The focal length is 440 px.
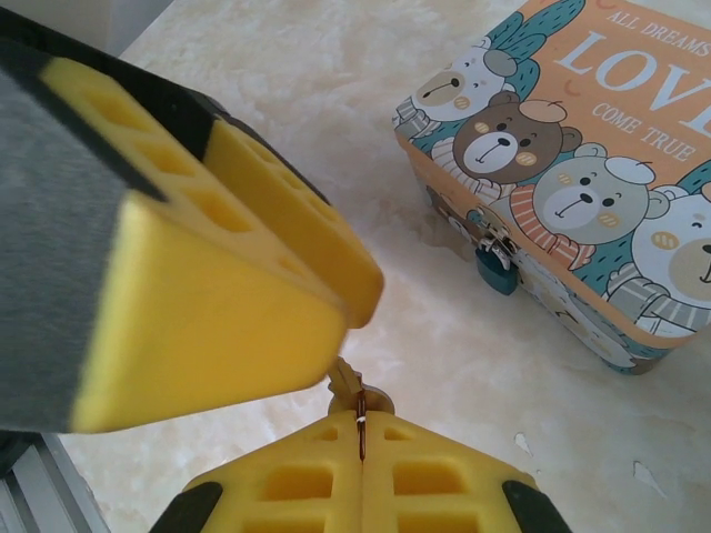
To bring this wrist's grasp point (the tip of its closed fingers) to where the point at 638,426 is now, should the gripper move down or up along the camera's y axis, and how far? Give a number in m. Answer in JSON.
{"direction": "down", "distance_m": 0.037}

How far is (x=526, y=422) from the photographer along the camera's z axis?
0.219 m

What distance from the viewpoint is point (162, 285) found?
2.13 inches

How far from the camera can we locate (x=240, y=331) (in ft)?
0.204

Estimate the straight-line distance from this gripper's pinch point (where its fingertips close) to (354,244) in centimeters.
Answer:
4.6

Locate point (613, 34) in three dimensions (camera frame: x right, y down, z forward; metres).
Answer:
(0.126, -0.116, 0.212)

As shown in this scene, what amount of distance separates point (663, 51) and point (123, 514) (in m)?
0.390

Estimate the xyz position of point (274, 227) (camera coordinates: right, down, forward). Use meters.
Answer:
(-0.020, -0.011, 0.110)

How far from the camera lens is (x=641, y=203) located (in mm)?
172

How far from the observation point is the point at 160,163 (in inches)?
2.76

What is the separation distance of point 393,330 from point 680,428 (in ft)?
0.480

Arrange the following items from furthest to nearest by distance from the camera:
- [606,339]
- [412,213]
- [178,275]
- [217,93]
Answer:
[217,93]
[412,213]
[606,339]
[178,275]

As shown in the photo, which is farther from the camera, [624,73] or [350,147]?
[350,147]

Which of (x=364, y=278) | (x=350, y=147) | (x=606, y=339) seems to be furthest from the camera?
(x=350, y=147)

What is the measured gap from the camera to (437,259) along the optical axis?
0.275m

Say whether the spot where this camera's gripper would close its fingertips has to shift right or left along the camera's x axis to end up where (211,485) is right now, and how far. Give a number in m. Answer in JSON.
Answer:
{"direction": "left", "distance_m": 0.022}

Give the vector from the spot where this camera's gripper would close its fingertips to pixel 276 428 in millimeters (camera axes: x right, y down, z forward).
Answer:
(-49, 59, 169)

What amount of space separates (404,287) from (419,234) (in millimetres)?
38

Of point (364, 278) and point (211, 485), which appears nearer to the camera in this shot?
point (211, 485)

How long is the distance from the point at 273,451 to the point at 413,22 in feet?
1.313

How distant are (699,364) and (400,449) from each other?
0.665 feet

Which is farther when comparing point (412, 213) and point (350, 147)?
point (350, 147)

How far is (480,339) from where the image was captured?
0.800ft

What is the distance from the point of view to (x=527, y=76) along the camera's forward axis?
220 millimetres

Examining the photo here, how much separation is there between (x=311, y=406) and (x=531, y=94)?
0.208m

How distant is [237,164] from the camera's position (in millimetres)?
111

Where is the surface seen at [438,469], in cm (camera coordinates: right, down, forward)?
(1.4, 3.2, 7.1)
